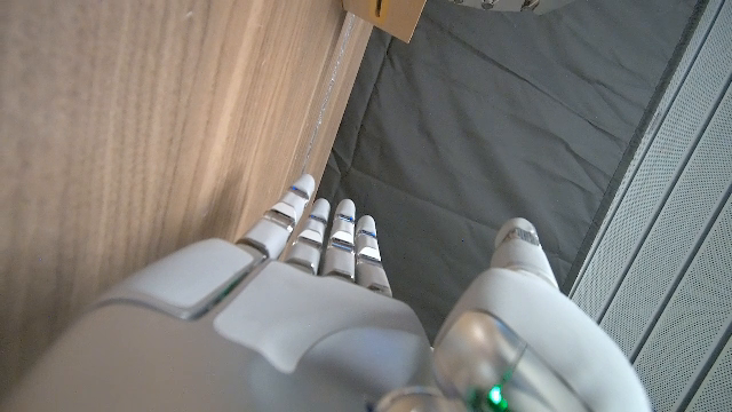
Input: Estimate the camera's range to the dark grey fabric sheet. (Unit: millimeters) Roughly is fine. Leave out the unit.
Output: 683
